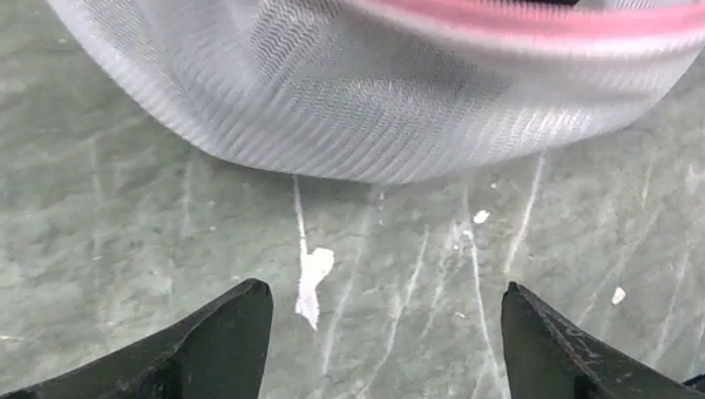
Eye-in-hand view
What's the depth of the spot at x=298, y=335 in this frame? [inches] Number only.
9.5

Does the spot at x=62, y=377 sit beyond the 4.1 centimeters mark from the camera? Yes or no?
Yes.

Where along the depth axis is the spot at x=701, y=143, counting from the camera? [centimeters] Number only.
31.9

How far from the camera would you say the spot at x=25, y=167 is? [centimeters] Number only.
19.7

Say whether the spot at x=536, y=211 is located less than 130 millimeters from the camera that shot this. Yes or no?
No.

